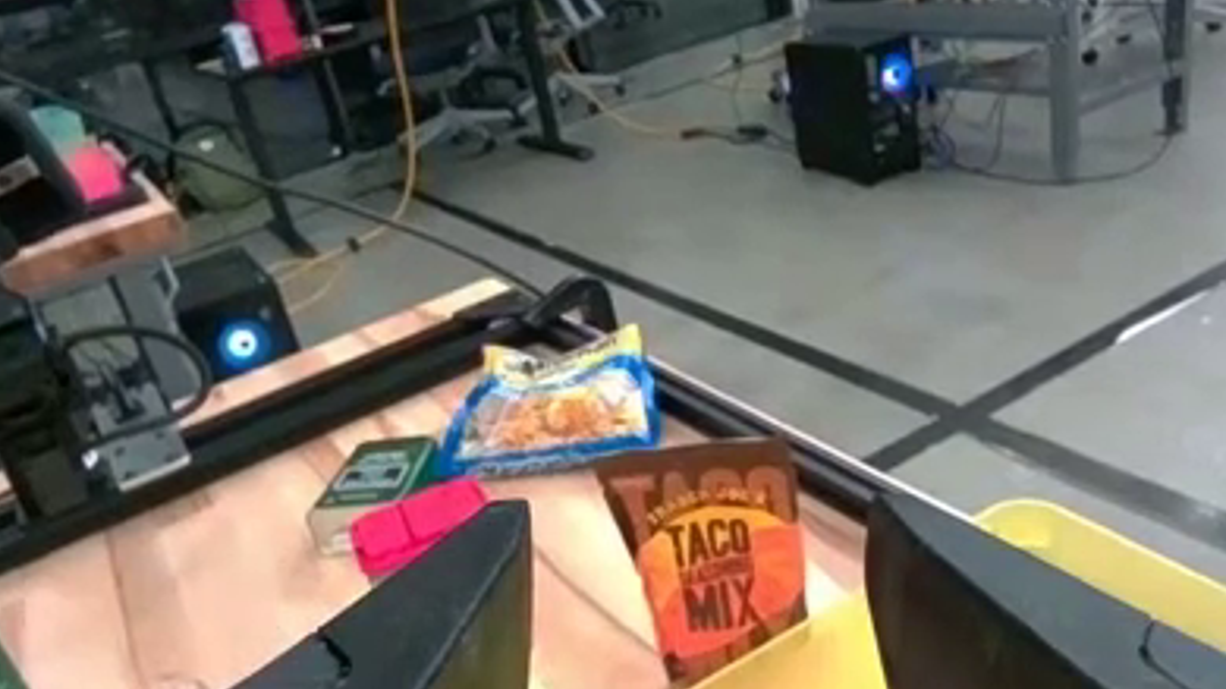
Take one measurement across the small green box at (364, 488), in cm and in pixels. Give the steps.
True size ≈ 9.2 cm
Edges: (312, 532), (427, 438)
Size in pixels = √((427 − 312)² + (532 − 438)²) = 149 px
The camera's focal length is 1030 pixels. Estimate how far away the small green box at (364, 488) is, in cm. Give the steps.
Distance = focal length × true size / size in pixels = 1030 × 9.2 / 149 = 63.6 cm
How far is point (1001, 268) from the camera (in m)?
2.804
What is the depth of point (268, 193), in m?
4.522
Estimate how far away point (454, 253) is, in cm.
379.8
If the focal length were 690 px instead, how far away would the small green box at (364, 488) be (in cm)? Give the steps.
Distance = focal length × true size / size in pixels = 690 × 9.2 / 149 = 42.6 cm
